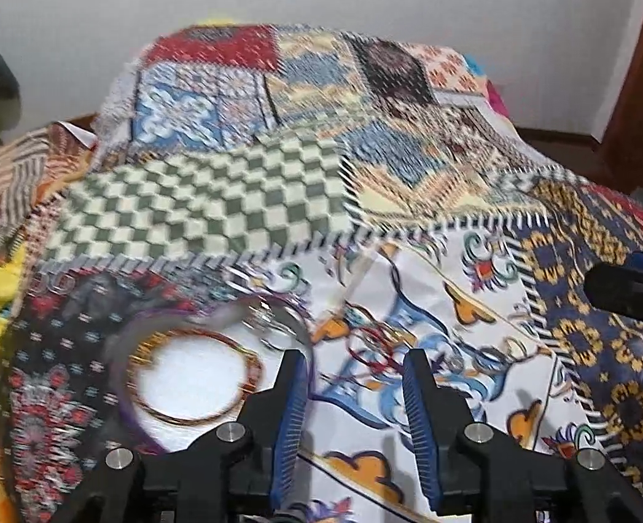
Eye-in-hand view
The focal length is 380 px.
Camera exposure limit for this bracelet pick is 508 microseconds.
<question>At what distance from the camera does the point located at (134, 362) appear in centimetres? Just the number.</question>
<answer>16.4</answer>
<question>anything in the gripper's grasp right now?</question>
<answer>No, the jaws are open with nothing between them but the cloth in view.</answer>
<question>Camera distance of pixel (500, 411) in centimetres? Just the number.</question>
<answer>17.7</answer>
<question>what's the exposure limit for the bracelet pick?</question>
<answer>The exposure limit is 508 microseconds.</answer>
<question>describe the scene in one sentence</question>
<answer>A black two-jaw gripper is over a colorful patchwork cloth with a purple-rimmed white container, a red-and-gold bracelet and some small jewelry pieces on it.</answer>
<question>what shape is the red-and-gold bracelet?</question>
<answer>round ring</answer>
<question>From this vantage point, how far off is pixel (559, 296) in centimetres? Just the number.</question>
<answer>23.9</answer>
